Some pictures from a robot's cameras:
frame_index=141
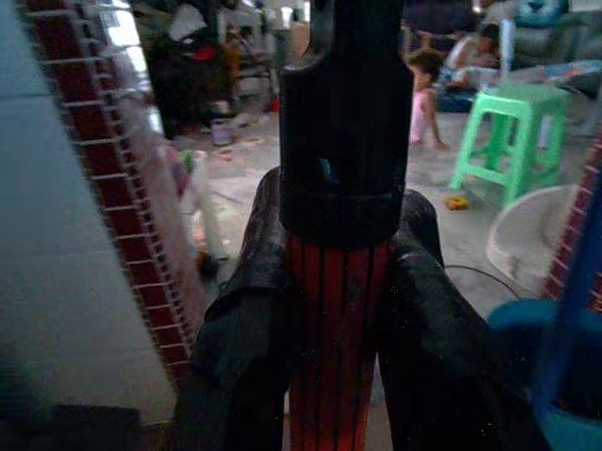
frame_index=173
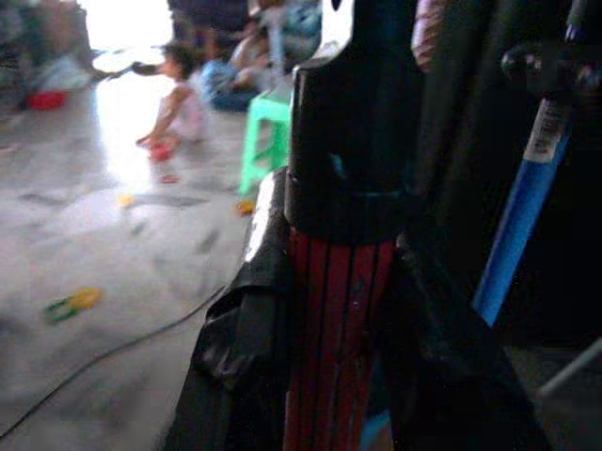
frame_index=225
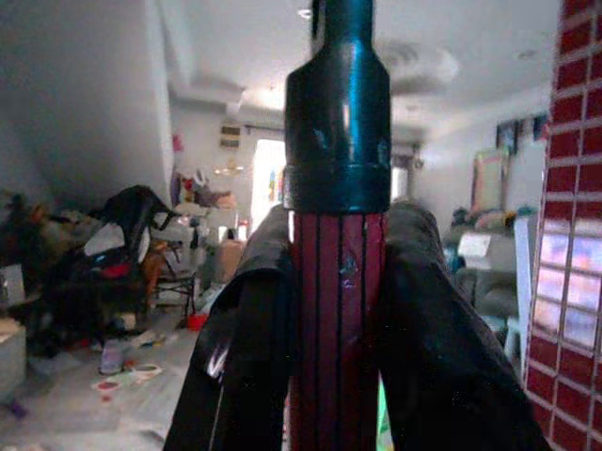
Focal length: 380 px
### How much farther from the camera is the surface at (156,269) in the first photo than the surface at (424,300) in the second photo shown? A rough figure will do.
57 cm

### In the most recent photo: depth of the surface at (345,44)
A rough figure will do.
7 cm

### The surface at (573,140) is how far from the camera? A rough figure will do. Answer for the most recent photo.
52 cm

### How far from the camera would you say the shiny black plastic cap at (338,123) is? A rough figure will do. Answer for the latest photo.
7 cm

